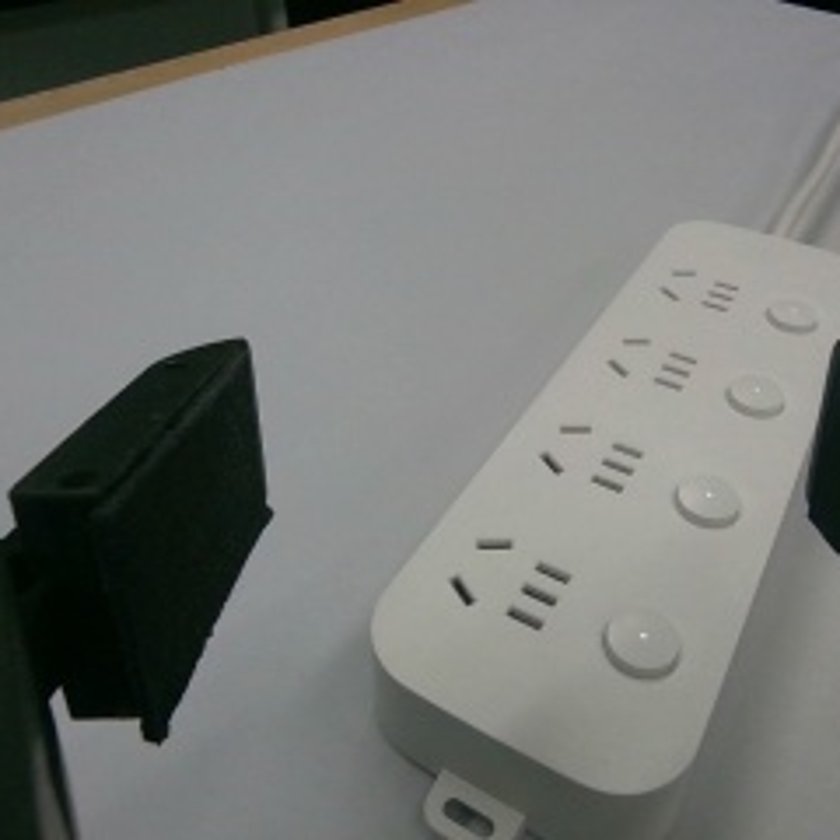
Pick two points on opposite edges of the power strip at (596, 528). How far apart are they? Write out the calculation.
Actual size ≈ 6.8 cm
Edge pixels: (470, 483), (756, 587)
Size in pixels = √((756 - 470)² + (587 - 483)²) = 304 px
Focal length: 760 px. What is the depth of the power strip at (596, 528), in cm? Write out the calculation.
Distance from the camera = focal length × actual size / size in pixels = 760 × 6.8 / 304 = 17.0 cm
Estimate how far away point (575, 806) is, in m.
0.136
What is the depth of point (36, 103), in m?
0.451
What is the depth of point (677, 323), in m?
0.229
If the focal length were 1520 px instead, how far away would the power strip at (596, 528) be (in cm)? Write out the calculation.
Distance from the camera = focal length × actual size / size in pixels = 1520 × 6.8 / 304 = 34.0 cm
